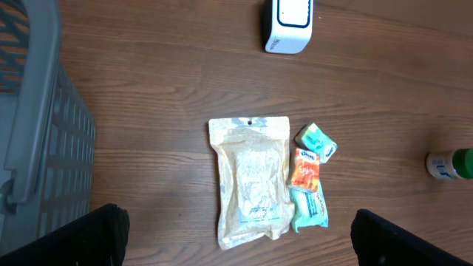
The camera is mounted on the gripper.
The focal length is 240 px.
What does the small orange carton at (306, 166) measure across? (Unit: cm) Leave out the unit. 4.9
Based on this photo, what's the distance between the rounded white scanner at (286, 13) and the small orange carton at (306, 166)? (Unit: cm) Leave out the unit. 29.8
Let me know the length of the small orange carton at (306, 166). (Unit: cm) Leave out the unit. 7.3
